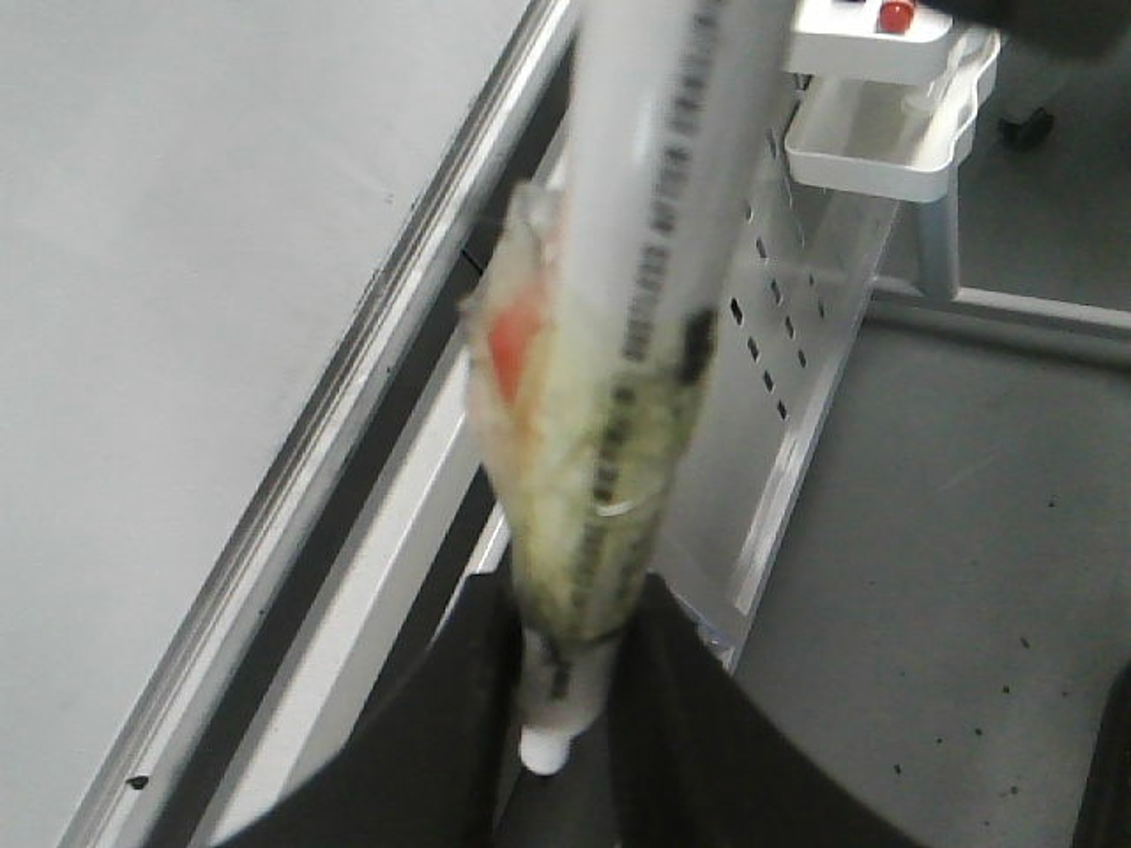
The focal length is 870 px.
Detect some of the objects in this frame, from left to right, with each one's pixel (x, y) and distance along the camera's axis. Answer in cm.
1. white plastic tray: [829, 37], 38.2 cm
2. white plastic tray: [847, 135], 46.7 cm

